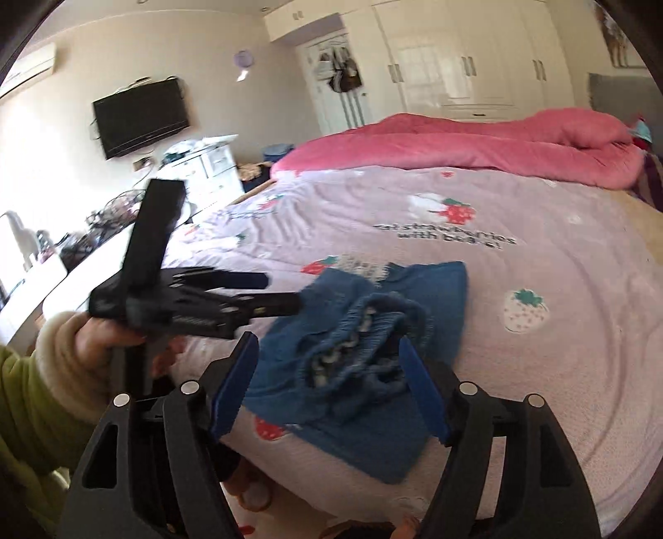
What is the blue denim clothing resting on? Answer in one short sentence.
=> The blue denim clothing is resting on the bed.
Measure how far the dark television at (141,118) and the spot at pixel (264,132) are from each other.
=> I get 1.4 m.
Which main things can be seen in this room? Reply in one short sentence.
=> There is a bed with pink bedding, folded blue denim clothing, a wall-mounted television, white cabinets and a hand holding a black gripper device.
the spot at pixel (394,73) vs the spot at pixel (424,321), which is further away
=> That's the spot at pixel (394,73).
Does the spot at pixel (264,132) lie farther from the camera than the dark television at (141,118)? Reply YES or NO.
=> YES
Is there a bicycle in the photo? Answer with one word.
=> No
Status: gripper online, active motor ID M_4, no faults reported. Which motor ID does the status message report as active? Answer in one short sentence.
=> The active motor ID is M_4.
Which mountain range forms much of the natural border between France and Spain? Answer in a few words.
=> The Pyrenees
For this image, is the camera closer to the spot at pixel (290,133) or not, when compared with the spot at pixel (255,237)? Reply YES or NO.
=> NO
